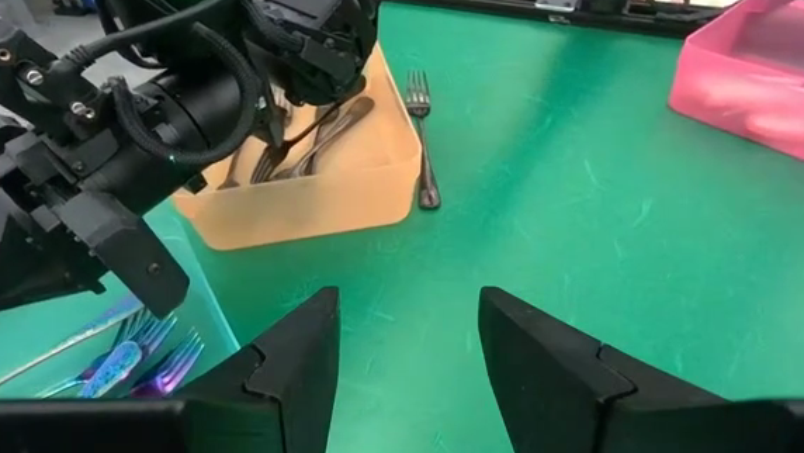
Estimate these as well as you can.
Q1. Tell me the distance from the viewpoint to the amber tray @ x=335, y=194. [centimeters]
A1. About 33.0 cm.

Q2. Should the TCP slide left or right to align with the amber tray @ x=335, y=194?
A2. Left.

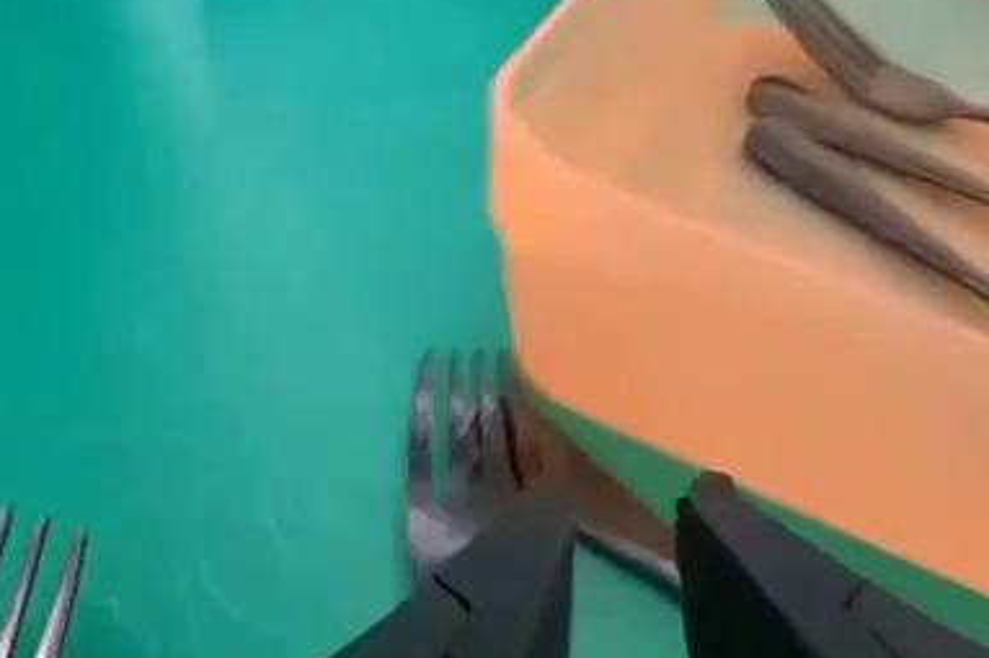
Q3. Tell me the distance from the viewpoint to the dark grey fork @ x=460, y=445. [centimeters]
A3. About 17.1 cm.

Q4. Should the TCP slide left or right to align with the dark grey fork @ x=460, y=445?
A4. Left.

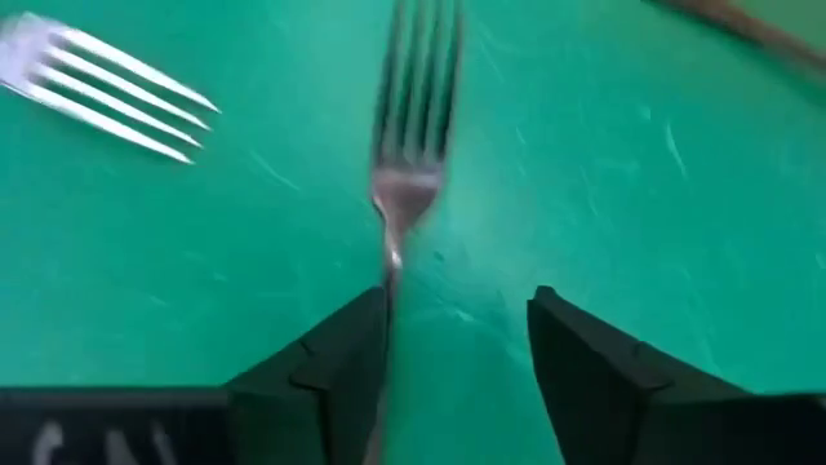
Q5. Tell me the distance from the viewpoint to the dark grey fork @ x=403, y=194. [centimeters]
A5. About 14.9 cm.

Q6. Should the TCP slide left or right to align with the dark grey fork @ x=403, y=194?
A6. Left.

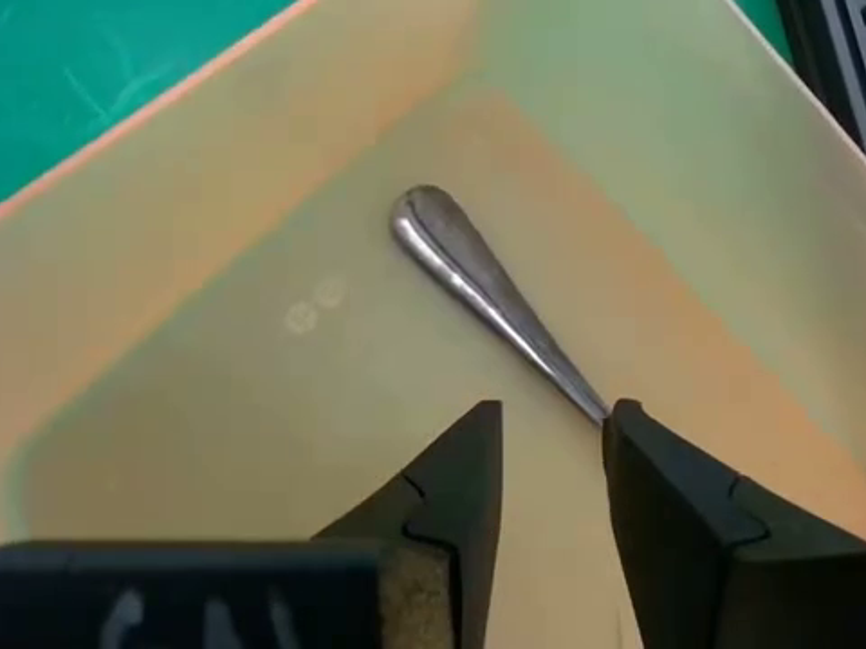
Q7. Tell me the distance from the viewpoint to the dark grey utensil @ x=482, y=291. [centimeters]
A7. About 17.6 cm.

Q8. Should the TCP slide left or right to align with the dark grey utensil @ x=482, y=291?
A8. Left.

